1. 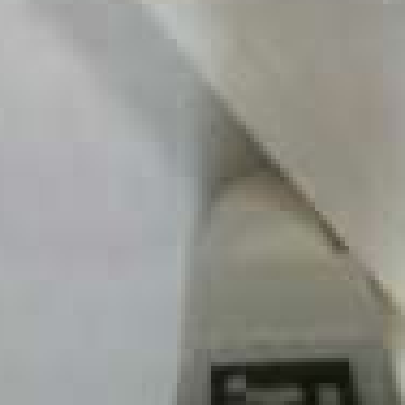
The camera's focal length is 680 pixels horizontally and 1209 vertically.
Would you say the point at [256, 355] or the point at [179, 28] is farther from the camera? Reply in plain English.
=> the point at [179, 28]
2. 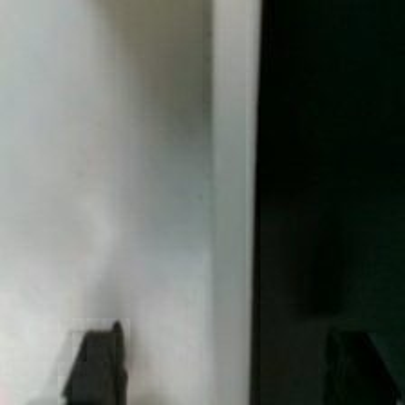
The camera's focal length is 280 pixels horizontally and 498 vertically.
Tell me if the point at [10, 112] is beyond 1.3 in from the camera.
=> Yes
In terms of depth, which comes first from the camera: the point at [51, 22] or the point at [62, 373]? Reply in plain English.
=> The point at [51, 22].
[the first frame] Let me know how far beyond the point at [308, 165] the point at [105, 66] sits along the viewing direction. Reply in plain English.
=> Roughly 0.9 in.
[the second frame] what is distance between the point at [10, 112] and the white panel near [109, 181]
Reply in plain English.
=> About 1.0 in, straight-line.
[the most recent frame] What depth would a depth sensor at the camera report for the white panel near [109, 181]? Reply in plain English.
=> Approximately 3.2 in.
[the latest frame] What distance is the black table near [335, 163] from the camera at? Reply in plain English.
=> It's 3.3 in away.
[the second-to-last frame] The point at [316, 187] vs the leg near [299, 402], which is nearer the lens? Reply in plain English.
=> Closer: the leg near [299, 402]
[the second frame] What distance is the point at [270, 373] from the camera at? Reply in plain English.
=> About 3.8 in.
